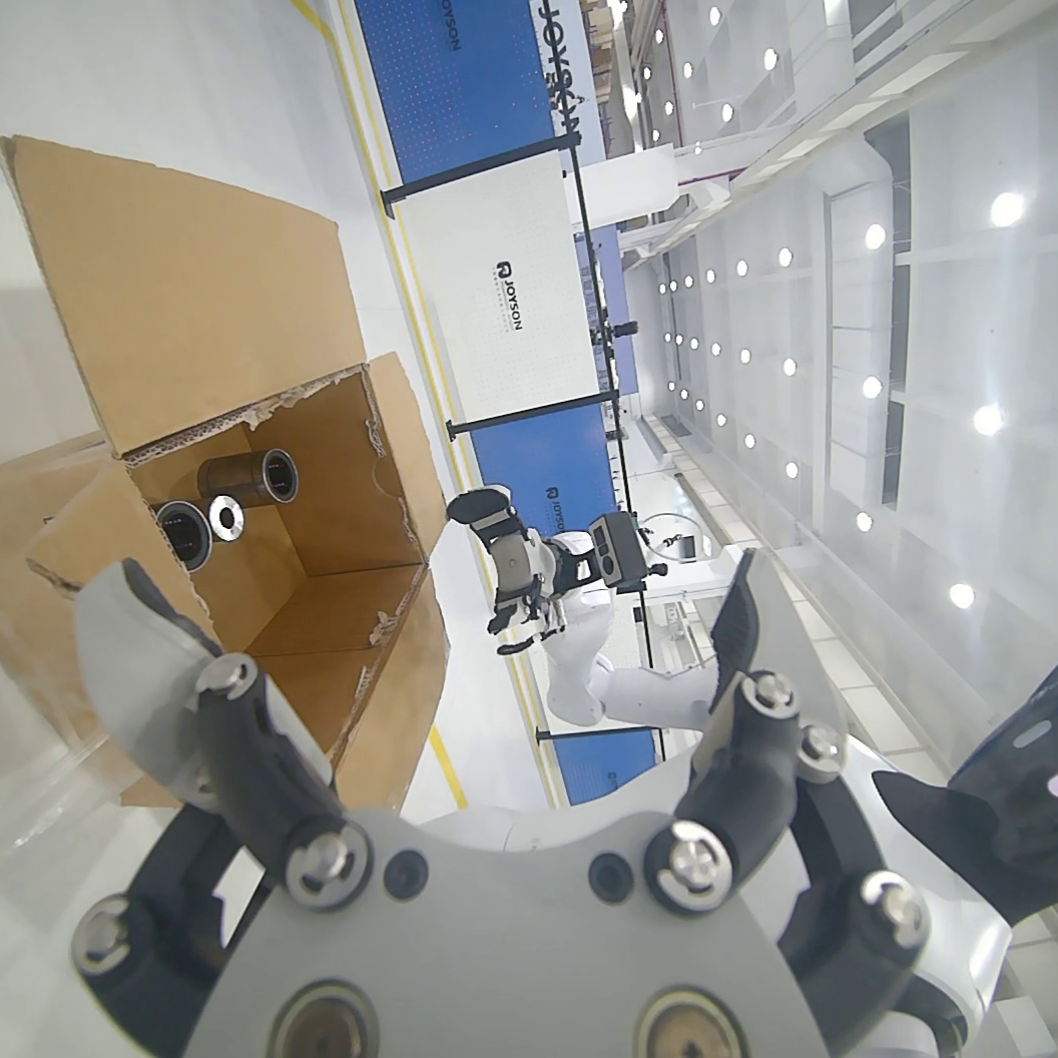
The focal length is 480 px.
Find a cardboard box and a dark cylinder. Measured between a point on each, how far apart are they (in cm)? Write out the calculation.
Cardboard box: at (203, 303), depth ~ 23.7 cm
Dark cylinder: at (256, 479), depth ~ 41.5 cm
Offset across the image ~ 9.5 cm
Depth offset = 41.5 - 23.7 = 17.8 cm
Distance = sqrt(offset across the image**2 + depth offset**2) = sqrt(9.5**2 + 17.8**2) = 20.2 cm
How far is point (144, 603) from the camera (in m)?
0.083
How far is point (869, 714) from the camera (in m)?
5.365
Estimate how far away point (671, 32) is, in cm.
586.9
